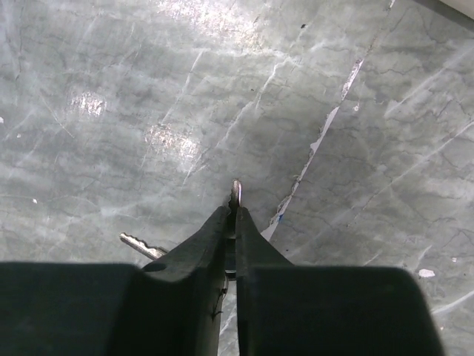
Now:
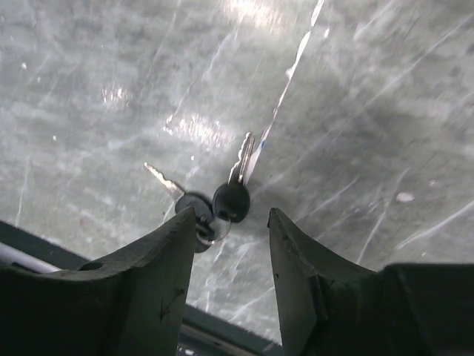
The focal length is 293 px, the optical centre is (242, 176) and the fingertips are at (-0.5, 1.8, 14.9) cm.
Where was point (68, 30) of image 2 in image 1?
[59, 84]
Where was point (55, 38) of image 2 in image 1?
[43, 93]
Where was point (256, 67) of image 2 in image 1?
[278, 139]
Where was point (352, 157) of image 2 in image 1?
[375, 233]
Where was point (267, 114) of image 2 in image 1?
[287, 187]
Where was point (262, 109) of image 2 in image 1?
[282, 182]
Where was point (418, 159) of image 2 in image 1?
[441, 237]
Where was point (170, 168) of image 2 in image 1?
[174, 239]
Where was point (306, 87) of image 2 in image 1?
[331, 161]
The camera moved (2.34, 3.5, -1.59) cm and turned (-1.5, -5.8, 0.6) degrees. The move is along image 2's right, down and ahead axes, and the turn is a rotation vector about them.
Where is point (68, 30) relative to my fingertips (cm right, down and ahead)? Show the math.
Match in image 1: (59, 84)
Lens distortion: small
With the camera's turn undone = (59, 84) rotated by (1.5, 5.8, -0.6) degrees = (96, 83)
Shift in y = 83 - 30 = 53 px
Pixels from centre = 83 - 176 = -93 px
Depth = (focal length × move down - pixels from centre × move ahead) / shift = (293 × 3.5 - (-93) × (-1.59)) / 53 = (1025.5 - 147.87) / 53 = 877.63 / 53 = 16.6 cm
Right of the camera ≈ -10.0 cm
Down from the camera ≈ -8.4 cm
From the fingertips = (right, down, depth) - fingertips = (-10.0, -8.4, 16.6) - (-0.5, 1.8, 14.9) = (-9.5, -10.2, 1.7) cm
Between the fingers? no
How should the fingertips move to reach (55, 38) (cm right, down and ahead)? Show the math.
Match in image 1: (43, 93)
Lens distortion: small
With the camera's turn undone = (43, 93) rotated by (1.5, 5.8, -0.6) degrees = (82, 92)
Shift in y = 92 - 38 = 54 px
Pixels from centre = 92 - 176 = -84 px
Depth = (focal length × move down - pixels from centre × move ahead) / shift = (293 × 3.5 - (-84) × (-1.59)) / 54 = (1025.5 - 133.56) / 54 = 891.94 / 54 = 16.5 cm
Right of the camera = (x - centre x) × depth / focal length = (55 - 242) × 16.5 / 293 = -10.5 cm
Down from the camera = (y - centre y) × depth / focal length = (38 - 176) × 16.5 / 293 = -7.8 cm
From the fingertips = (right, down, depth) - fingertips = (-10.5, -7.8, 16.5) - (-0.5, 1.8, 14.9) = (-10.0, -9.6, 1.6) cm
Between the fingers? no
